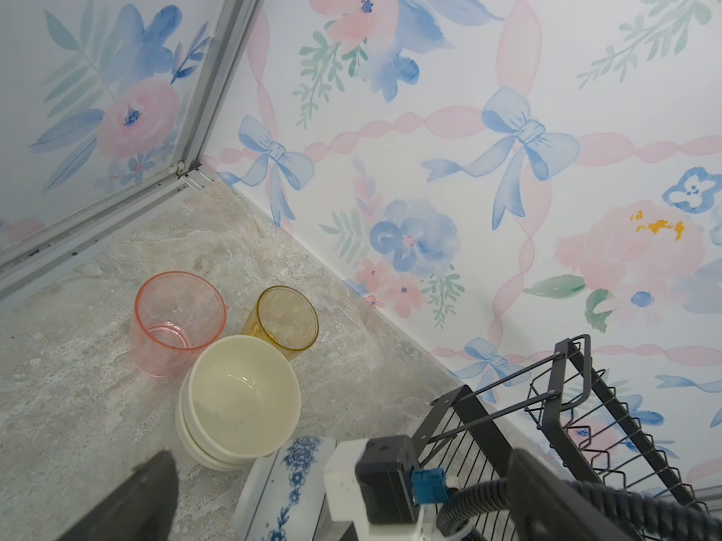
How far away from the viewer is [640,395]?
661 mm

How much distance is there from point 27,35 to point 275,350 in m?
0.32

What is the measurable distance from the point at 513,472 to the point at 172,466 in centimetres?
9.2

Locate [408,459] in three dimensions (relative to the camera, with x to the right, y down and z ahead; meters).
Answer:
(0.024, 0.093, 0.178)

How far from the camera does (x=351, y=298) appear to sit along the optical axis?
630 mm

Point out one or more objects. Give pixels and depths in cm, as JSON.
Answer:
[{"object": "blue bowl", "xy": [286, 481], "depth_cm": 23.4}, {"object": "cream bowls", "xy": [241, 398], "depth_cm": 36.0}]

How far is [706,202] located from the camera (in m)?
0.48

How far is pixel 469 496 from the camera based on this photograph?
0.16m

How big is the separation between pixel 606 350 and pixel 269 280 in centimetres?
60.8

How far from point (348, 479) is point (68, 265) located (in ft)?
1.27

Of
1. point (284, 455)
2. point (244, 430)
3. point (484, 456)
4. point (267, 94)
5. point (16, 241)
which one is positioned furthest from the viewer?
point (484, 456)

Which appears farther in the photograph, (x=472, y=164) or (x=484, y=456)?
(x=484, y=456)

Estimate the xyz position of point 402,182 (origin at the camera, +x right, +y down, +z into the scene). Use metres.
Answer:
(0.064, -0.133, 0.552)

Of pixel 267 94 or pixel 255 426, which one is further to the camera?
pixel 267 94

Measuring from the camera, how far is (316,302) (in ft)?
1.87

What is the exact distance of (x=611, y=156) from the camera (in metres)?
0.48

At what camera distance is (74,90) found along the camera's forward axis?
0.32 m

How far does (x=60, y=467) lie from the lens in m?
0.27
